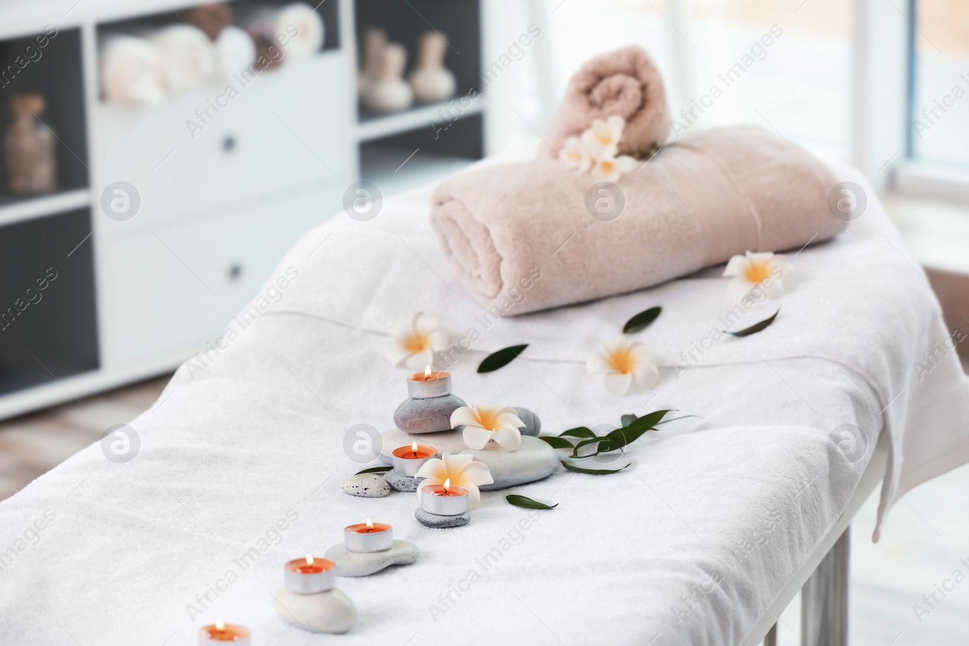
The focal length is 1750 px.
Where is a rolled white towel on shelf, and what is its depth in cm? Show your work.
Position in the image: (131, 71)
Endpoints: (112, 35), (148, 105)
Apparent size = √((148 - 112)² + (105 - 35)²) = 79 px
Real size ≈ 11.8 cm
Distance from the camera = focal length · real size / apparent size = 1750 · 11.8 / 79 = 261.4 cm
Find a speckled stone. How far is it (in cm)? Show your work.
Position in the image: (371, 559)
Endpoints: (324, 556), (418, 553)
Apparent size = √((418 - 324)² + (556 - 553)²) = 94 px
Real size ≈ 7.2 cm
Distance from the camera = focal length · real size / apparent size = 1750 · 7.2 / 94 = 134.0 cm
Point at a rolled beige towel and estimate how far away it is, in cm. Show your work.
Position in the image: (649, 227)
Endpoints: (446, 248), (833, 184)
Apparent size = √((833 - 446)² + (248 - 184)²) = 392 px
Real size ≈ 38.3 cm
Distance from the camera = focal length · real size / apparent size = 1750 · 38.3 / 392 = 171.0 cm
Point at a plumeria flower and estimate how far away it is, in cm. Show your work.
Position in the image: (456, 474)
Endpoints: (421, 468), (493, 481)
Apparent size = √((493 - 421)² + (481 - 468)²) = 73 px
Real size ≈ 6.1 cm
Distance from the camera = focal length · real size / apparent size = 1750 · 6.1 / 73 = 146.2 cm
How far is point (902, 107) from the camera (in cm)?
318.9
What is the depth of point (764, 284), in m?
1.69
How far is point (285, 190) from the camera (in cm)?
299.4
